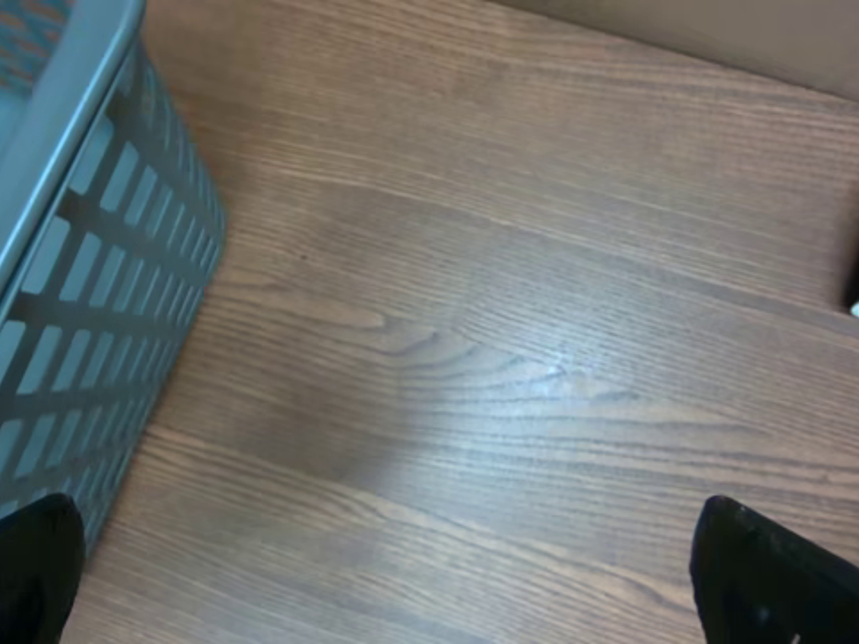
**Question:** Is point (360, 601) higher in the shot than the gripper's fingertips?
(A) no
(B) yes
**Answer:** (A) no

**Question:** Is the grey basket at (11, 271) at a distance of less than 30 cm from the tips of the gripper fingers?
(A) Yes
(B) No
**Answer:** (A) Yes

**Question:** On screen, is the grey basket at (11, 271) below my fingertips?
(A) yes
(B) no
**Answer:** (B) no

